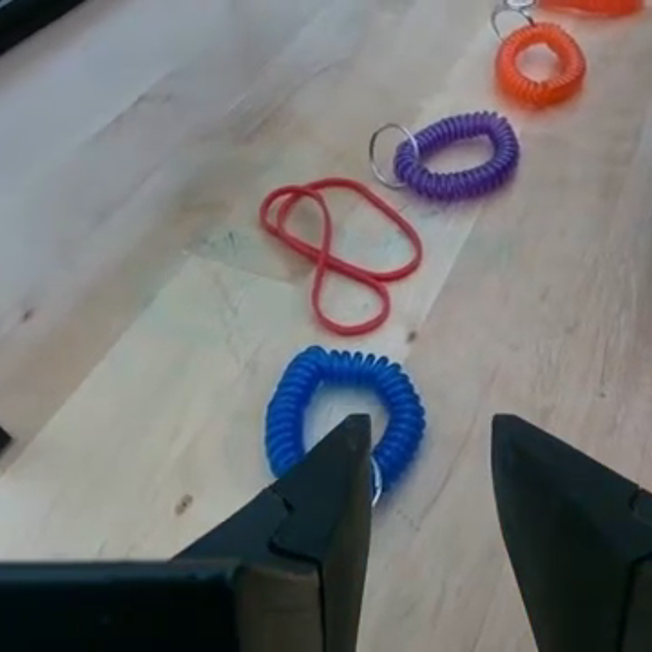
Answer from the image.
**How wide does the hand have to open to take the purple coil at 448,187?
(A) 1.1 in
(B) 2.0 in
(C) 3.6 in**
(B)

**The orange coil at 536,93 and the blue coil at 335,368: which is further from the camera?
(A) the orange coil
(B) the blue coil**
(A)

